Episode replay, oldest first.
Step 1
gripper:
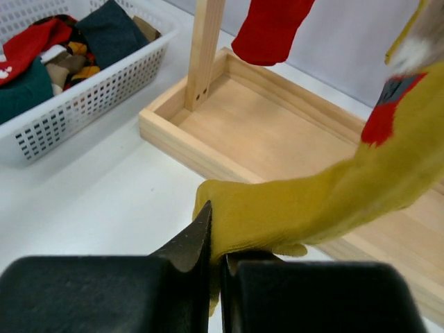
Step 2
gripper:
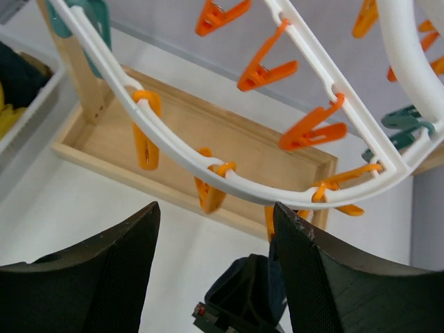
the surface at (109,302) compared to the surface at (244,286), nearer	surface at (109,302)
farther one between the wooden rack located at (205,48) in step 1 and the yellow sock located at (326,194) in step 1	wooden rack
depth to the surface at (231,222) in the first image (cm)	10.0
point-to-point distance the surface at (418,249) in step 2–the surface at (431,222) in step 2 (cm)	7.4
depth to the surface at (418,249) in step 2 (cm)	66.3
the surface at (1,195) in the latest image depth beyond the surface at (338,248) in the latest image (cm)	41.7
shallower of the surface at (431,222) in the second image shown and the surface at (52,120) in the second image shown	surface at (52,120) in the second image shown
